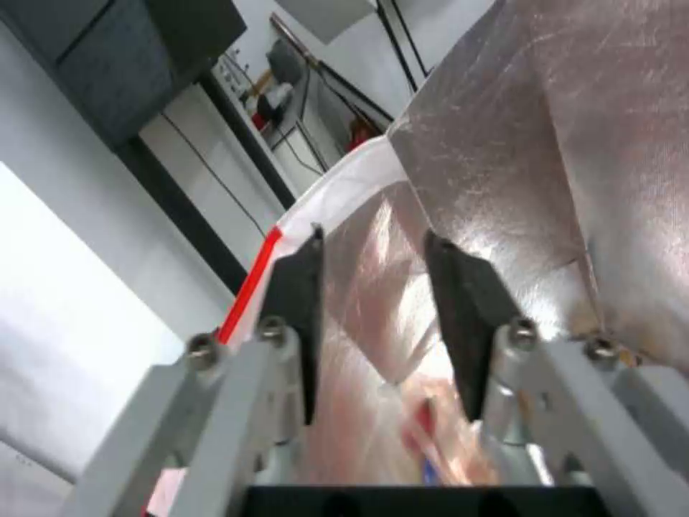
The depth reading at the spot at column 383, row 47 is 265.2 centimeters.
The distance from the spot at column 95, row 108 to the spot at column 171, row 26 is 31.3 centimeters.
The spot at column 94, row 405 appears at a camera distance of 85.6 centimeters.
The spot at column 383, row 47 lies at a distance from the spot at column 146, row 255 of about 233.4 centimeters.
